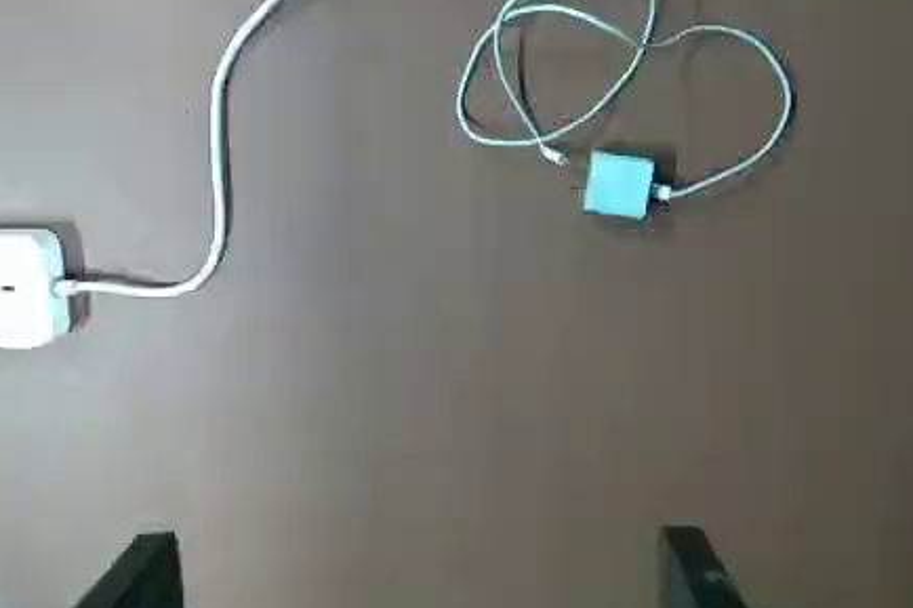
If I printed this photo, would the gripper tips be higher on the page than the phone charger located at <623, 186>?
no
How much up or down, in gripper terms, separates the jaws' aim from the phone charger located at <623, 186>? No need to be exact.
up 2 in
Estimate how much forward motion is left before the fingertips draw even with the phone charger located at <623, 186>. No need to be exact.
approx. 17 in
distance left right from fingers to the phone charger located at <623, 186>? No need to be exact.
right 4 in
